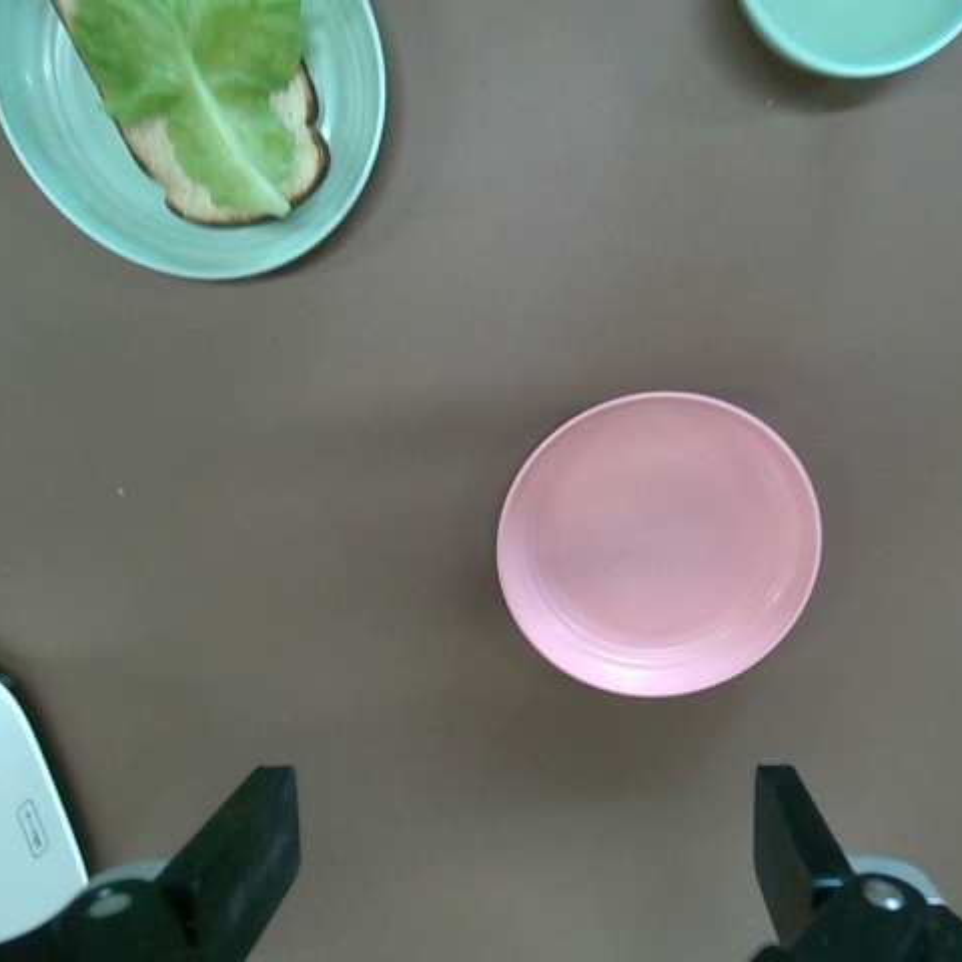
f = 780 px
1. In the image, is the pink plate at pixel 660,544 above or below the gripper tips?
In the image, the pink plate at pixel 660,544 is above the gripper tips.
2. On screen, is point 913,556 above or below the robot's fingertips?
Point 913,556 appears above the robot's fingertips in the picture.
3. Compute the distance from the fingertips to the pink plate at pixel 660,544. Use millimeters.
Looks like 339 millimeters.
